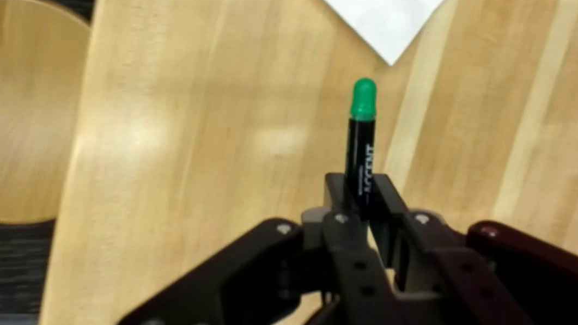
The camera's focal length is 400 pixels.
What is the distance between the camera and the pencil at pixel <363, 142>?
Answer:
Around 5.8 in.
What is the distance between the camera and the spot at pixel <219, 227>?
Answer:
Around 13.4 in.
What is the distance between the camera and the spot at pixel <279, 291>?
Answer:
Around 4.8 in.
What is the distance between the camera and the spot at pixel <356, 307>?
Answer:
Around 3.2 in.
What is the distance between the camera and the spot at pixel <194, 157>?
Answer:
Around 12.7 in.
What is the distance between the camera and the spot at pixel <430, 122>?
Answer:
Around 14.6 in.
